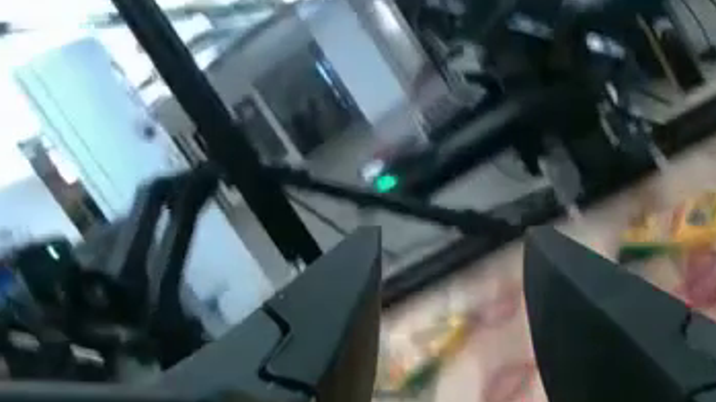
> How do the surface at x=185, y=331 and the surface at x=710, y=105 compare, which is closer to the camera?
That would be the surface at x=710, y=105.
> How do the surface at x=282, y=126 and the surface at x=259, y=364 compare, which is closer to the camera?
That would be the surface at x=259, y=364.
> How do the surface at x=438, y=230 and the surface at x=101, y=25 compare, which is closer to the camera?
That would be the surface at x=438, y=230.
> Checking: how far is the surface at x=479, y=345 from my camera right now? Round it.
24 in, roughly.
